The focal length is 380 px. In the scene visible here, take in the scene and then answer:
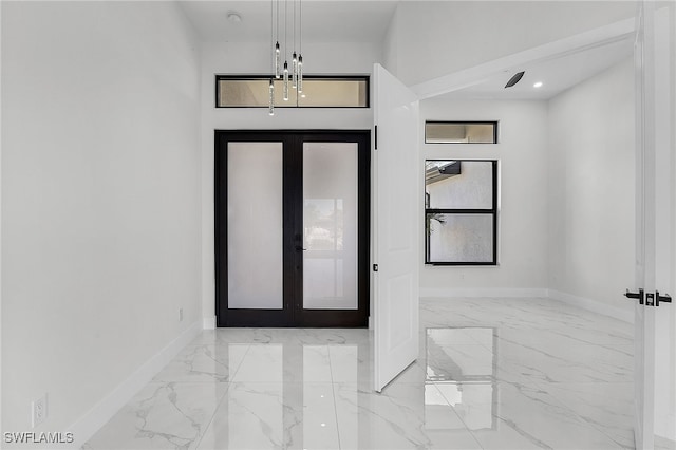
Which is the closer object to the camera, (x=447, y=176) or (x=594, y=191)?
(x=594, y=191)

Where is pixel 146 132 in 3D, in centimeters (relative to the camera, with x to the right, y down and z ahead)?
(-152, -73, 304)

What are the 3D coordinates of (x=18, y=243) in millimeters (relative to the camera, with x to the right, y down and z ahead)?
(-1448, 84, 1741)

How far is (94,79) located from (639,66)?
3.10 metres

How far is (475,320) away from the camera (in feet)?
16.3

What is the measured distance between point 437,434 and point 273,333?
2.49m

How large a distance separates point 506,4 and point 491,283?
463 centimetres

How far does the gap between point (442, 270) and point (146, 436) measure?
5160mm

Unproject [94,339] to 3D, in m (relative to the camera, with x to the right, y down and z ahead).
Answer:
(-1.47, 0.69, 2.32)

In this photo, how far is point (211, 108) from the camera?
178 inches

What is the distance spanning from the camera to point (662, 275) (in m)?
1.76

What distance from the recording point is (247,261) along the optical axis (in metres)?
4.59

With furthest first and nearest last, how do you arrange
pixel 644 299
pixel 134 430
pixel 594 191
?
pixel 594 191 → pixel 134 430 → pixel 644 299

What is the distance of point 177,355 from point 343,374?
5.30 feet

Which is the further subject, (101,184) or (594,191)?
(594,191)

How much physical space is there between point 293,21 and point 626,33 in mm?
3042

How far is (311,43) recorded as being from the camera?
14.9 ft

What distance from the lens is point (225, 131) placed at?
4566 mm

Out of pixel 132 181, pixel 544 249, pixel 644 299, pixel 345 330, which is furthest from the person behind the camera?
pixel 544 249

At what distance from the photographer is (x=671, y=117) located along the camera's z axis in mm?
1730

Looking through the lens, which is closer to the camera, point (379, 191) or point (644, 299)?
point (644, 299)

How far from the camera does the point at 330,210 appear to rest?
15.0ft

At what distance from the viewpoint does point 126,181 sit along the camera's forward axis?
2.71m
